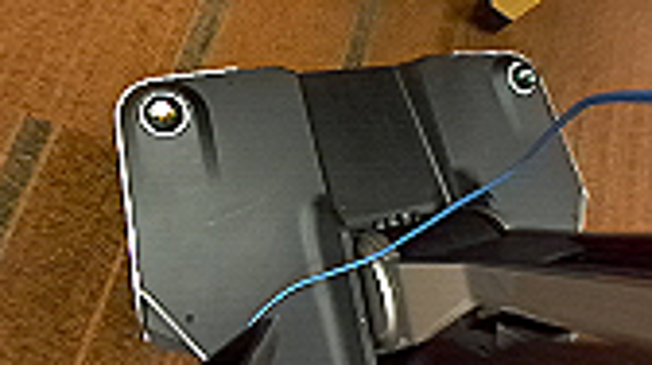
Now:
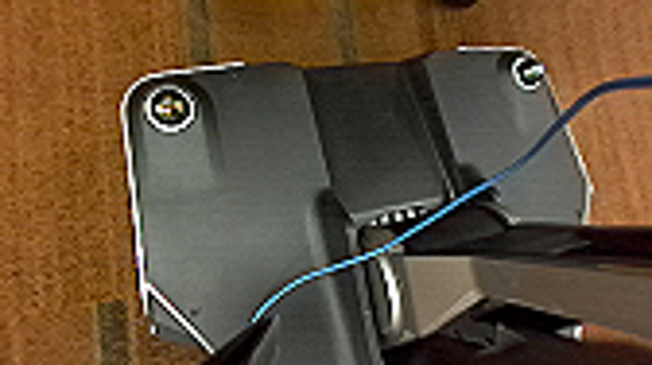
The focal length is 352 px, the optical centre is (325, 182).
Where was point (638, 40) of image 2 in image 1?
out of view
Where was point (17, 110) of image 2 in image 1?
out of view
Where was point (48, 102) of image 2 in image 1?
out of view
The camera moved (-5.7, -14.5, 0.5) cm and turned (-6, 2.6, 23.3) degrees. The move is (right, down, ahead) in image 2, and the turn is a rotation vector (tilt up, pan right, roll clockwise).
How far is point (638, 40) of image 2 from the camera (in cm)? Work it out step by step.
Match in image 1: out of view, so can't triangulate
Depth ≈ 107.5 cm
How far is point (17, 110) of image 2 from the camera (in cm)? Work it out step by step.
Match in image 1: out of view, so can't triangulate
Depth ≈ 61.5 cm
